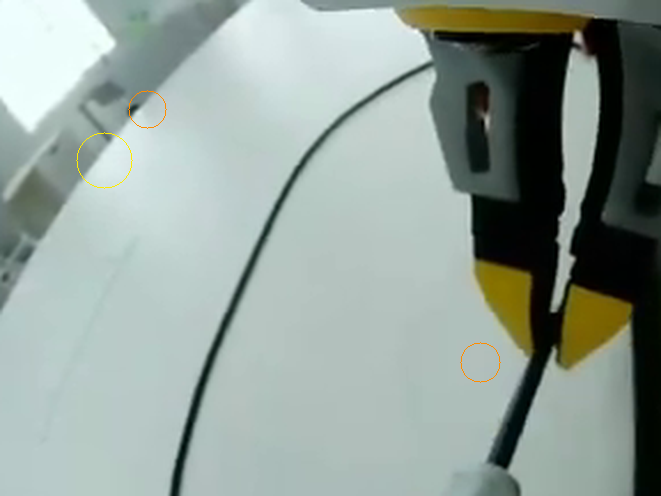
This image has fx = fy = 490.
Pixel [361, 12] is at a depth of 79.6 centimeters.
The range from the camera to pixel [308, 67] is 70.3 centimeters.
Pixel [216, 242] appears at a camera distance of 47.7 centimeters.
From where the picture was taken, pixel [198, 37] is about 164.0 centimeters away.
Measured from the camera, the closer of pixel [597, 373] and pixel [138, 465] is pixel [597, 373].
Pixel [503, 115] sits 12.7 centimeters from the camera.
